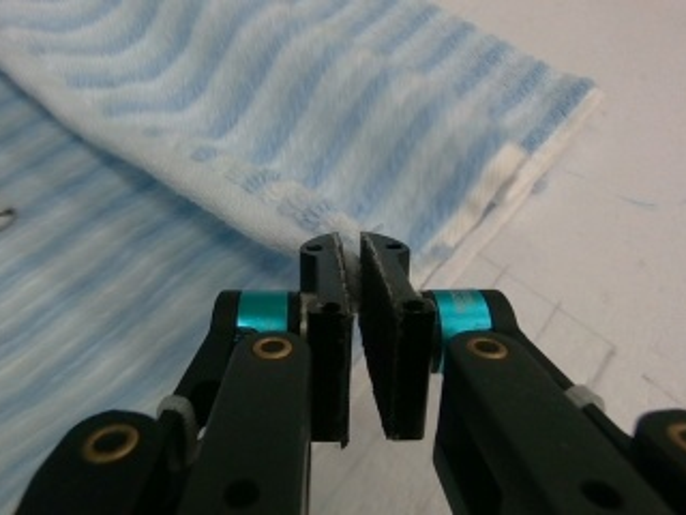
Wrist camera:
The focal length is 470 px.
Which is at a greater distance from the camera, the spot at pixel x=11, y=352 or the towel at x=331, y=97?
The towel at x=331, y=97

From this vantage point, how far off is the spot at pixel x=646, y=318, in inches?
Around 6.3in

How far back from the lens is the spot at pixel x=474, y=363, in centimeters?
Around 6.6cm

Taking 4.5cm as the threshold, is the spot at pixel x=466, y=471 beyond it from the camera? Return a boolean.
True

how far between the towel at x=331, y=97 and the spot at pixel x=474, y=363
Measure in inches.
Around 5.4in

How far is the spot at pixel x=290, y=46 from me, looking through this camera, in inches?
Around 7.2in

